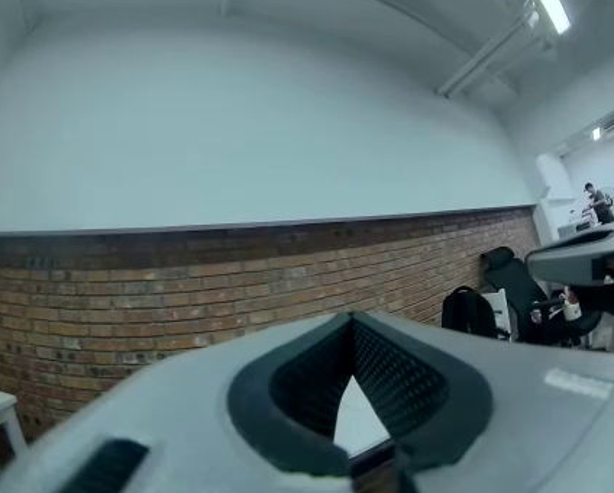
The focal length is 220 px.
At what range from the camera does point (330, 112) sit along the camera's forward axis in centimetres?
114.6

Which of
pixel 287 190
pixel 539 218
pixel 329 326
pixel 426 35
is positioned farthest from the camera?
pixel 539 218

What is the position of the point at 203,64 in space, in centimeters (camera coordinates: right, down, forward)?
(-63.6, -98.6, 94.7)

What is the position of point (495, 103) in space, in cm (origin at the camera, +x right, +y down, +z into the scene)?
(287.9, -213.4, 212.3)

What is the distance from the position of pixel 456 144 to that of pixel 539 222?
2.146m

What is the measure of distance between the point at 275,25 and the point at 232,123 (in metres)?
1.073

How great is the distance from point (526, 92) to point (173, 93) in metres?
4.260

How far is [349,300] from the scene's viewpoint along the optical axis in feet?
3.685

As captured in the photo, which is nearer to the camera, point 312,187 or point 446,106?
point 312,187

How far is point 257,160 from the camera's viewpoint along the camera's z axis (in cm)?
96.2

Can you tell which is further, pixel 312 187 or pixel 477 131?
pixel 477 131

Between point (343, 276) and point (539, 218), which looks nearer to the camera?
point (343, 276)

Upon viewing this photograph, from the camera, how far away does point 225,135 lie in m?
0.934

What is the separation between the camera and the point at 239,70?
39.69 inches

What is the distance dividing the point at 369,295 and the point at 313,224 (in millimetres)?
493

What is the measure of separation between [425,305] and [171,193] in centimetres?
147.9

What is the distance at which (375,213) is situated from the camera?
1.110 meters

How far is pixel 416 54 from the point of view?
4.826ft

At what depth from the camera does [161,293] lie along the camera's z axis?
889 millimetres

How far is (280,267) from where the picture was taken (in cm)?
105.7

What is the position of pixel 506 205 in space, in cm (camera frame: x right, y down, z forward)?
(200.7, -34.9, 163.8)

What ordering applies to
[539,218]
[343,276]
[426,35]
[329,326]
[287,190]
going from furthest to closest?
1. [539,218]
2. [426,35]
3. [343,276]
4. [287,190]
5. [329,326]

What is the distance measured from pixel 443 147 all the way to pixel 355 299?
4.694ft
